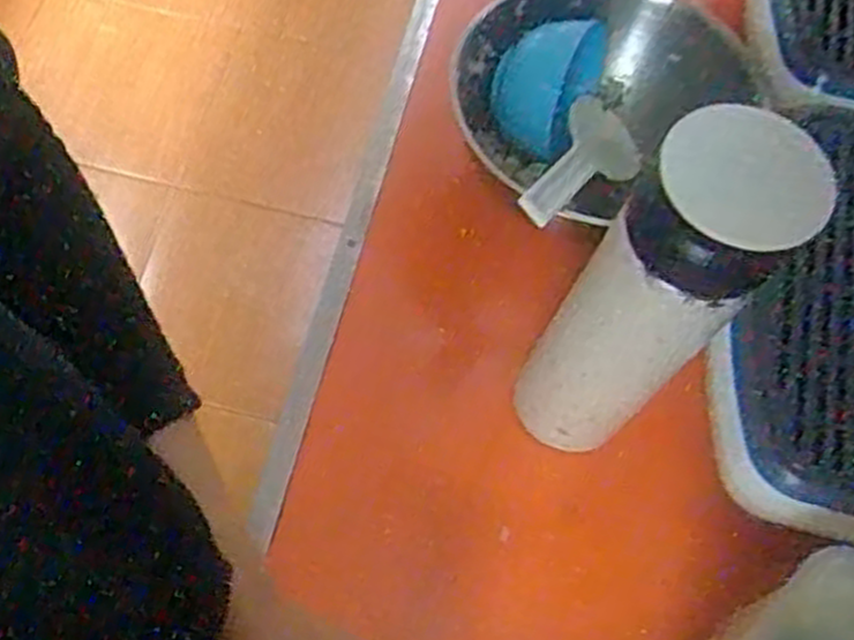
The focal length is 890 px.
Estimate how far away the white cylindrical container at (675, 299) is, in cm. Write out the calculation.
Edge pixels: (516, 417), (804, 132)
Real size: about 20.3 cm
Size in pixels = sqrt((804 - 516)^2 + (417 - 132)^2) = 405 px
Depth = focal length * real size / size in pixels = 890 * 20.3 / 405 = 44.6 cm
